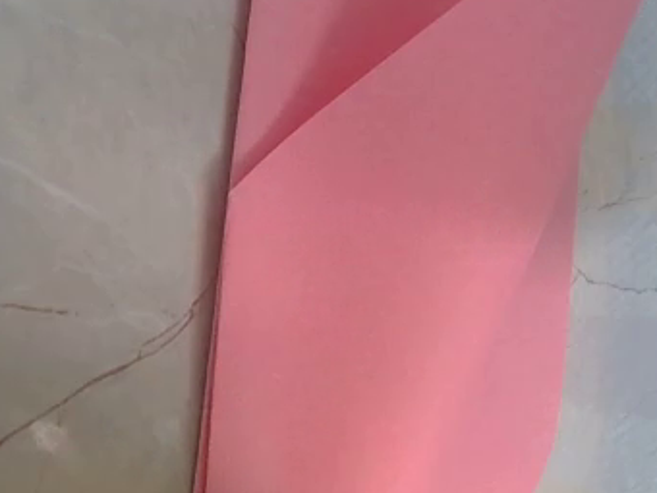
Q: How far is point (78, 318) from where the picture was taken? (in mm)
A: 70 millimetres
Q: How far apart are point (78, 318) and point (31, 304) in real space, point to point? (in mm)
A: 5 millimetres
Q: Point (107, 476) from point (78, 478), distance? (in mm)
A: 3 millimetres
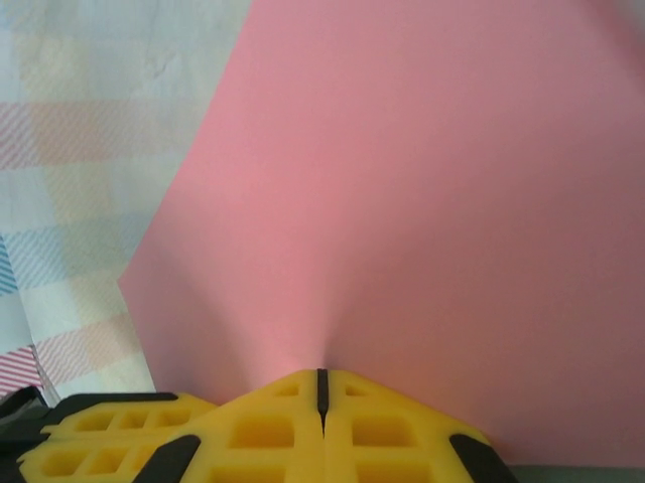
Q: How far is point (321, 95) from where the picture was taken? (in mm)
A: 75 millimetres
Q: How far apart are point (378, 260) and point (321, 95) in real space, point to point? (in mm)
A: 33 millimetres
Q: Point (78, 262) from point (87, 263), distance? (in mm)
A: 20 millimetres
